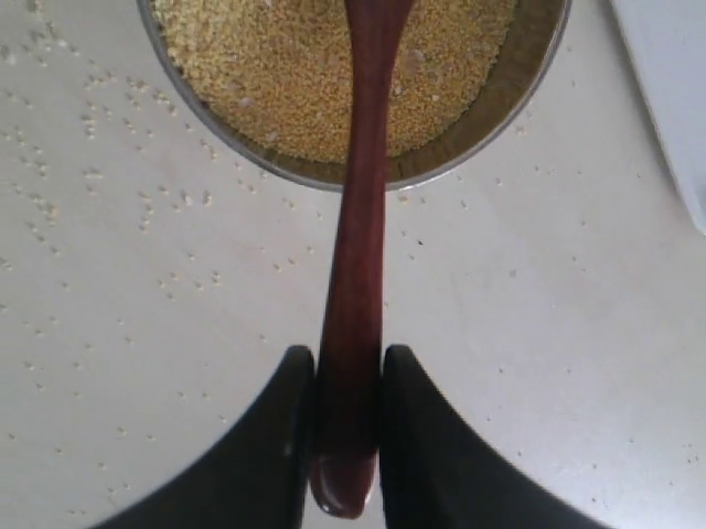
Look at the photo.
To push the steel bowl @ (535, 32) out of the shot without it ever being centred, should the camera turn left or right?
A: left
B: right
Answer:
A: left
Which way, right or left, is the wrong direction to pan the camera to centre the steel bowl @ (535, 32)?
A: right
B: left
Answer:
B: left
